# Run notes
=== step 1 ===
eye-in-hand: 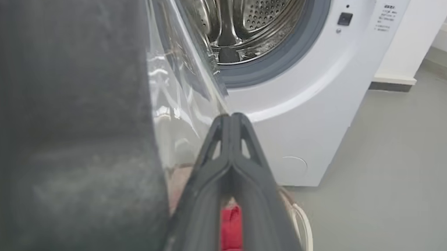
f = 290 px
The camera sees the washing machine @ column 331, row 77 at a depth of 54.9 cm.
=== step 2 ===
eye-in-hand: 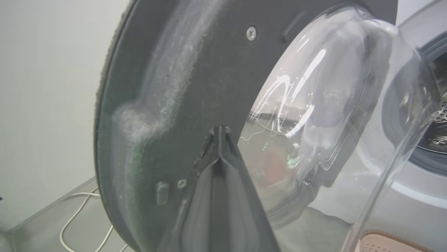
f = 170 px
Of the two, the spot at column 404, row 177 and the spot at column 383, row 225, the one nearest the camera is the spot at column 404, row 177.
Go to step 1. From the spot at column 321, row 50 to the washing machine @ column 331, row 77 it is 6.1 cm.
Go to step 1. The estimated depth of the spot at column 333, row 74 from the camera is 54.5 cm.
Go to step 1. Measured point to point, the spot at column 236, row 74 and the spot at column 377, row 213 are 55.4 cm apart.
